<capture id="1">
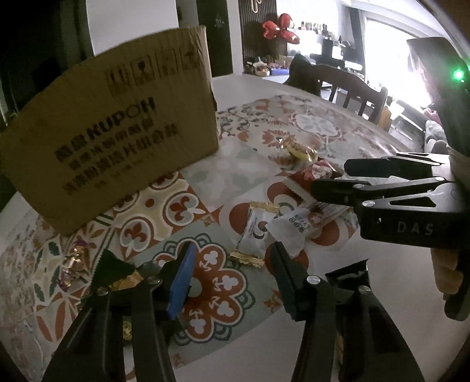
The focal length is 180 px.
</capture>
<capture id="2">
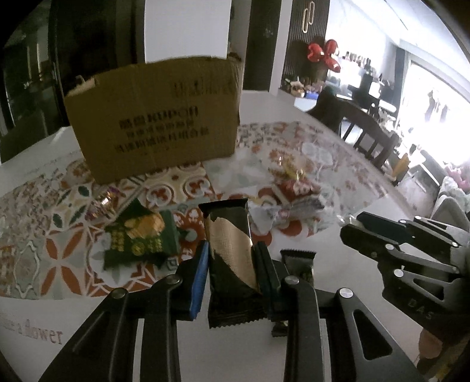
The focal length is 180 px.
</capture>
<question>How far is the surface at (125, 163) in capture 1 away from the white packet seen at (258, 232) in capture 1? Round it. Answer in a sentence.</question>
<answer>As the crow flies, the surface at (125, 163) in capture 1 to the white packet seen at (258, 232) in capture 1 is 14 centimetres.</answer>
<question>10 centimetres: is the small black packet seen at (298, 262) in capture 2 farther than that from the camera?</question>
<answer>yes</answer>
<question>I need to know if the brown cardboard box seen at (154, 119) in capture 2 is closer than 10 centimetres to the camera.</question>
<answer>no</answer>
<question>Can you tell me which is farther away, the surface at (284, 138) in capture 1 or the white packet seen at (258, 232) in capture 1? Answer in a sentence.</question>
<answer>Of the surface at (284, 138) in capture 1 and the white packet seen at (258, 232) in capture 1, the more distant from the viewpoint is the surface at (284, 138) in capture 1.</answer>
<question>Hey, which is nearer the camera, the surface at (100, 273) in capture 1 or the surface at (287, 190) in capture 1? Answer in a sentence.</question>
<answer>Of the surface at (100, 273) in capture 1 and the surface at (287, 190) in capture 1, the one in front from the camera's view is the surface at (100, 273) in capture 1.</answer>
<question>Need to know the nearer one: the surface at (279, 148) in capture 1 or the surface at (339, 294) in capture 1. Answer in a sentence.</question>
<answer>Between the surface at (339, 294) in capture 1 and the surface at (279, 148) in capture 1, the nearer to the camera turns out to be the surface at (339, 294) in capture 1.</answer>
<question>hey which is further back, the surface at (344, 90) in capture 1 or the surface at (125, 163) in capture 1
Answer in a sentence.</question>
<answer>Depth comparison of the surface at (344, 90) in capture 1 and the surface at (125, 163) in capture 1: the farther is the surface at (344, 90) in capture 1.</answer>
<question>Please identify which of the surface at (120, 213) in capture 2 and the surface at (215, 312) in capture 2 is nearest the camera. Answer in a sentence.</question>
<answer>Of the surface at (120, 213) in capture 2 and the surface at (215, 312) in capture 2, the camera is closer to the surface at (215, 312) in capture 2.</answer>
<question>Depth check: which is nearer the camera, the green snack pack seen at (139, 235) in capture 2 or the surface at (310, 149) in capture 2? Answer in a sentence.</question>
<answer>Of the green snack pack seen at (139, 235) in capture 2 and the surface at (310, 149) in capture 2, the shallower in depth is the green snack pack seen at (139, 235) in capture 2.</answer>
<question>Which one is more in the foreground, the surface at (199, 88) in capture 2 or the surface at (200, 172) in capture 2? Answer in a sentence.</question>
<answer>Between the surface at (199, 88) in capture 2 and the surface at (200, 172) in capture 2, the one closer to the camera is the surface at (199, 88) in capture 2.</answer>
